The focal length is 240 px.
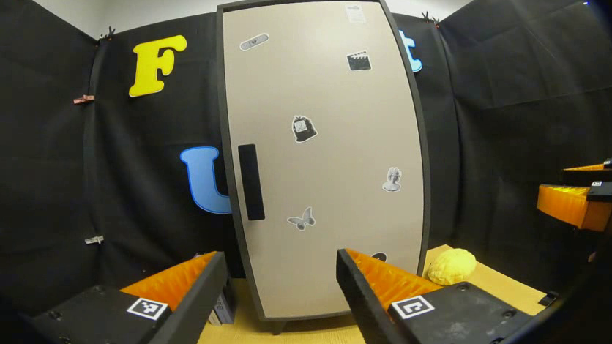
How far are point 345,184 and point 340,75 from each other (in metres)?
0.224

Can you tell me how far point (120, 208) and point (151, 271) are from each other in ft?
1.207

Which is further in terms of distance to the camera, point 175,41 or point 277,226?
point 175,41

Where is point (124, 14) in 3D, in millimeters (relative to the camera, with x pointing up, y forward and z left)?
(944, 684, 975)

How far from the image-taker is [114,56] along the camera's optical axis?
27.62 inches

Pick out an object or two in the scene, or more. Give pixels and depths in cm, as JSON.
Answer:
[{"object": "shut cabinet door", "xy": [325, 154], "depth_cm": 40.9}]

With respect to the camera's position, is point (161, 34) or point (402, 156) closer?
point (402, 156)

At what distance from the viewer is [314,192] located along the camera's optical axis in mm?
416

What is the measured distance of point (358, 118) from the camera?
401 millimetres

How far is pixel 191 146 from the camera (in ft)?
2.670

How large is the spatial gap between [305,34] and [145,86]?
2.587 ft

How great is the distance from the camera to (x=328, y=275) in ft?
1.443

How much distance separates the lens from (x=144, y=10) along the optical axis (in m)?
0.712

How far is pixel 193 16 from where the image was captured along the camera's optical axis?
77.2 cm

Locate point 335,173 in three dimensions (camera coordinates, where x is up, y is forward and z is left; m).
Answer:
(-0.004, 0.413, -0.053)

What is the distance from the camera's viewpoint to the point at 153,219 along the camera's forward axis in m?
0.804

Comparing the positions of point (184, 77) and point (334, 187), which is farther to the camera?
point (184, 77)

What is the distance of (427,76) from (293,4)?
2.313ft
